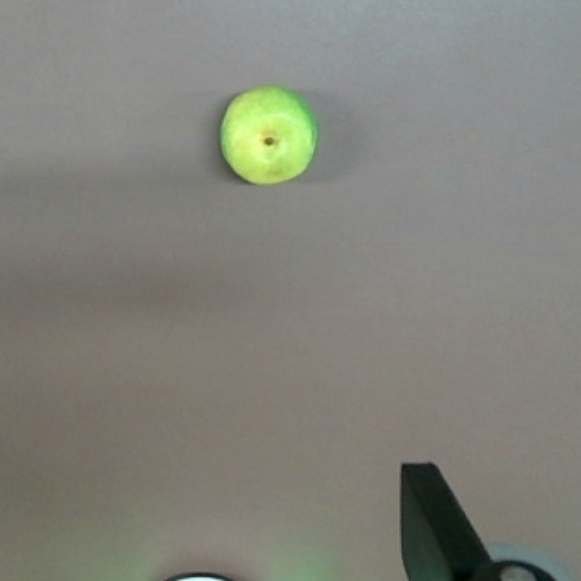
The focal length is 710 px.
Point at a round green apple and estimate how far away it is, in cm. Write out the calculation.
Pixel: (268, 121)
Opposite edges: (268, 87), (268, 184)
Size in the image = 184 - 87 = 97 px
True size: about 7.9 cm
Depth = focal length * true size / size in the image = 710 * 7.9 / 97 = 57.8 cm
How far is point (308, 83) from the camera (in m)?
0.62
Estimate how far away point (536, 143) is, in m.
0.63
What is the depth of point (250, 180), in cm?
64.4
